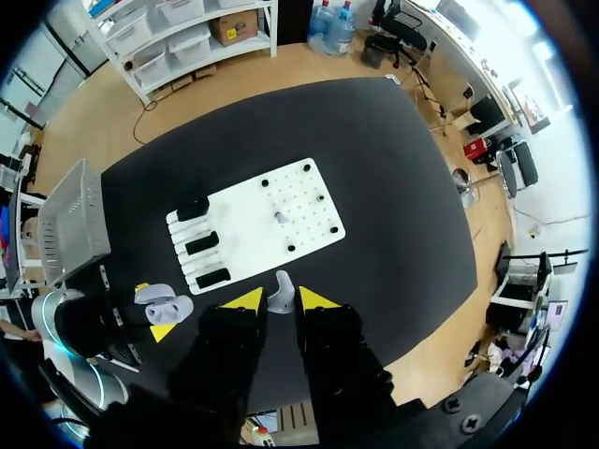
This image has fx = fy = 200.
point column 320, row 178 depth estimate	13.8in
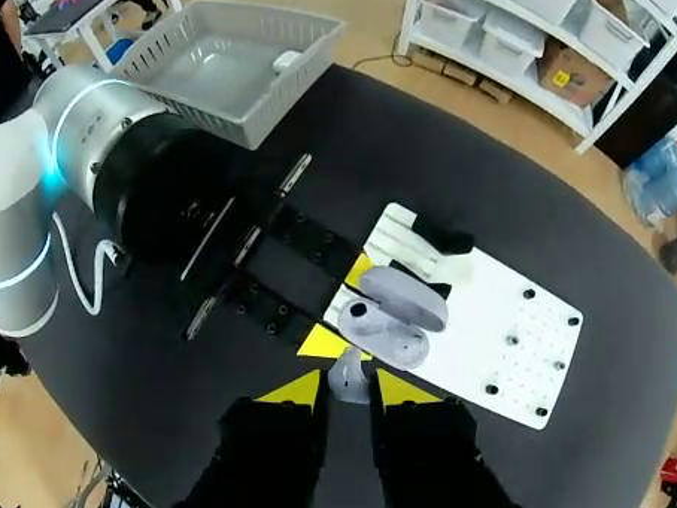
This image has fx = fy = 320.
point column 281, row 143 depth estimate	15.5in
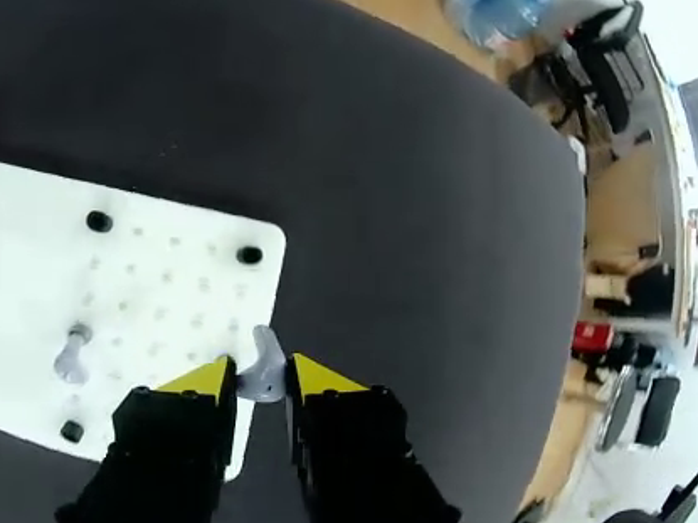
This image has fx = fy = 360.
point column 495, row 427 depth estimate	11.4in
